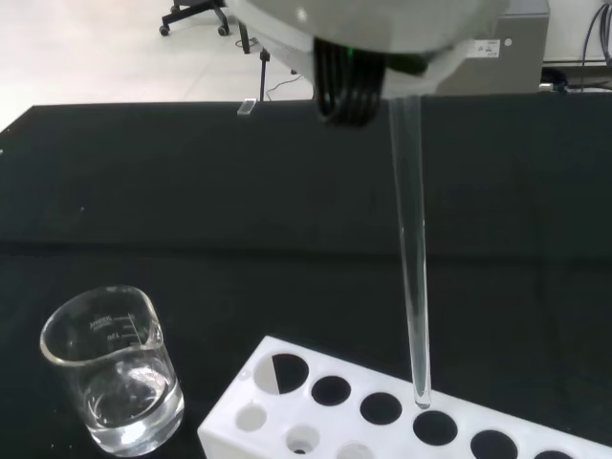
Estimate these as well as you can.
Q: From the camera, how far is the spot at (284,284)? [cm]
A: It's roughly 52cm from the lens.
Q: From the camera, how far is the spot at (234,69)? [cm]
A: It's roughly 279cm from the lens.
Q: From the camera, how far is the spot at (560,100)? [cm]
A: It's roughly 75cm from the lens.
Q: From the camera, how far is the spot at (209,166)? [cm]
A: It's roughly 70cm from the lens.
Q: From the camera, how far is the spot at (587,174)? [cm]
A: It's roughly 61cm from the lens.
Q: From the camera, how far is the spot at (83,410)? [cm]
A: It's roughly 37cm from the lens.
